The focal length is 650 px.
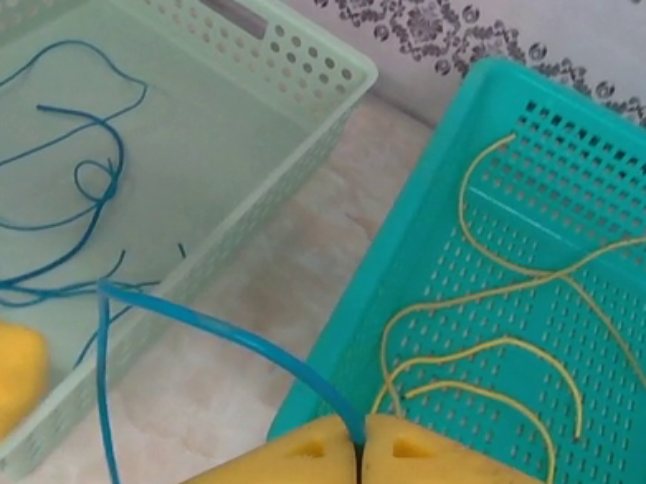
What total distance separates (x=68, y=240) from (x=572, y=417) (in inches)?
13.47

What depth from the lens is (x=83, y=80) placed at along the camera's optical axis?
48.1cm

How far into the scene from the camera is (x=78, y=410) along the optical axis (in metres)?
0.342

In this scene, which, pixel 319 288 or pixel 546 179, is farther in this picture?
pixel 546 179

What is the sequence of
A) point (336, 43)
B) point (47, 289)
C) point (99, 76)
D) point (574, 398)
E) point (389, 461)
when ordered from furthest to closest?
point (99, 76) → point (336, 43) → point (574, 398) → point (47, 289) → point (389, 461)

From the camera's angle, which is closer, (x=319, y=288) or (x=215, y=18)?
(x=319, y=288)

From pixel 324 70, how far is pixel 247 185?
0.330ft

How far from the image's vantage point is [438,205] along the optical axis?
448mm

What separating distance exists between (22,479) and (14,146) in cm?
21.5

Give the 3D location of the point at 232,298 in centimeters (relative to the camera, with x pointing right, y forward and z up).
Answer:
(-5.7, 41.8, -3.5)

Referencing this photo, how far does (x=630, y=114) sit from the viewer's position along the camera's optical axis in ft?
1.607

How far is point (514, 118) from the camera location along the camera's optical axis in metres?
0.472

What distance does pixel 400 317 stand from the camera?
43.2cm

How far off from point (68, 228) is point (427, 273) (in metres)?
0.239

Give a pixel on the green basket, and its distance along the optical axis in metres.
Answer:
(311, 53), 0.464 metres

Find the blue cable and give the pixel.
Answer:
(235, 336)

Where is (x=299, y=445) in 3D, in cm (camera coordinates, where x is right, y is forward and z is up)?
(-0.3, 8.3, -2.5)

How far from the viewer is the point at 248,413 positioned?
1.250 feet

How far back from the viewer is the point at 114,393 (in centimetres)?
36.9
